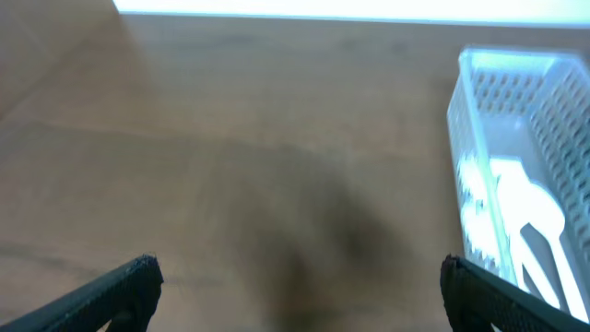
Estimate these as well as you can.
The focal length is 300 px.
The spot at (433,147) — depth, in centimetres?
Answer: 38.5 cm
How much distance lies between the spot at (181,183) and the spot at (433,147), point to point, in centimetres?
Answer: 32.4 cm
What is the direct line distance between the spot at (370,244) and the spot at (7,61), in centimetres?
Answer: 60.2 cm
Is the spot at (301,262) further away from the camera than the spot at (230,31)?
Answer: No
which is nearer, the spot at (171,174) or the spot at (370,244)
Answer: The spot at (370,244)
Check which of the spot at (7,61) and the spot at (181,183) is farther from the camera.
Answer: The spot at (7,61)
